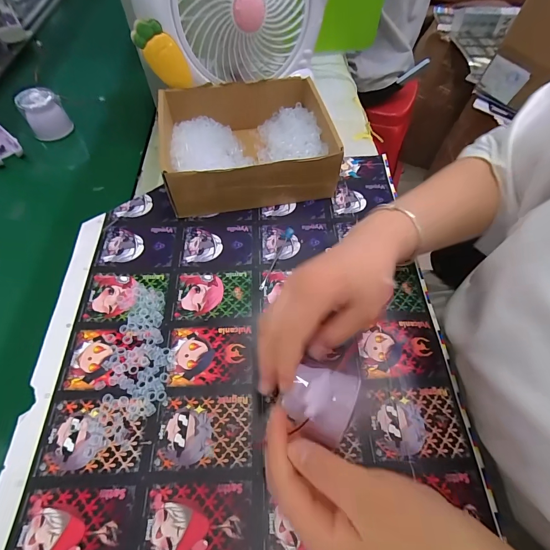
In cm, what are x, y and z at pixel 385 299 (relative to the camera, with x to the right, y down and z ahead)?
(8.2, 1.8, 24.4)

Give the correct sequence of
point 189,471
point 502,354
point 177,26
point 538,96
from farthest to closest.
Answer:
point 177,26
point 538,96
point 189,471
point 502,354

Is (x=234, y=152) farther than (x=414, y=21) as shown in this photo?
No

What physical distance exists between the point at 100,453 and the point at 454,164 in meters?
0.434

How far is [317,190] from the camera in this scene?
1.344 feet

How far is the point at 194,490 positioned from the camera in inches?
10.14

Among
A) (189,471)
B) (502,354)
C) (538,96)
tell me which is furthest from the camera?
(538,96)

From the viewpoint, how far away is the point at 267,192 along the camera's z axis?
39.6cm

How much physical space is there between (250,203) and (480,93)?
915 millimetres

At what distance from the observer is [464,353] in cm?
28.3

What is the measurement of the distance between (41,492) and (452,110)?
158.8 centimetres

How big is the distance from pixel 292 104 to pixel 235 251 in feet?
0.829

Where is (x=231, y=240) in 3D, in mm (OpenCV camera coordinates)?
(-52, -41, 392)

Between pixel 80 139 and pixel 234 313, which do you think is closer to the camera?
pixel 234 313

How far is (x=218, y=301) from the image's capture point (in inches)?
13.61

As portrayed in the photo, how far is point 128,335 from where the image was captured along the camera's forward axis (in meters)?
0.322

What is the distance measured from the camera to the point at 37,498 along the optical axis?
254 mm

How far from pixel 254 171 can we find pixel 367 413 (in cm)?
27.0

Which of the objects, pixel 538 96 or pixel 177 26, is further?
pixel 177 26

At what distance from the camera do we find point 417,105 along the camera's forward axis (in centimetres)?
125.5

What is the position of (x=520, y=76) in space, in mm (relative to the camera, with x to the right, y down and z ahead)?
(634, -513, 842)

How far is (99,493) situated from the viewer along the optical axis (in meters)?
0.256

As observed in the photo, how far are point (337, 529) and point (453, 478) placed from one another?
13.9cm
